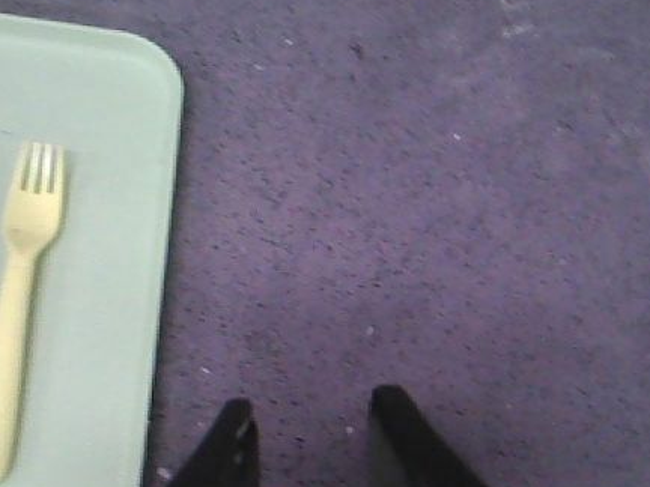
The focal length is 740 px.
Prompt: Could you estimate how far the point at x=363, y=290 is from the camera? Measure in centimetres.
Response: 38.3

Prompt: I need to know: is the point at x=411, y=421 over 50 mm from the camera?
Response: Yes.

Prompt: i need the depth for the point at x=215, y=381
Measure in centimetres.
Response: 34.7

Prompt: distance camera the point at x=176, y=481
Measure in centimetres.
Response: 8.7

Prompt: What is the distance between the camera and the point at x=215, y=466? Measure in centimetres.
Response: 9.0

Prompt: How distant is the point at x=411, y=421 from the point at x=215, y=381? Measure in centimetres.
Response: 25.6

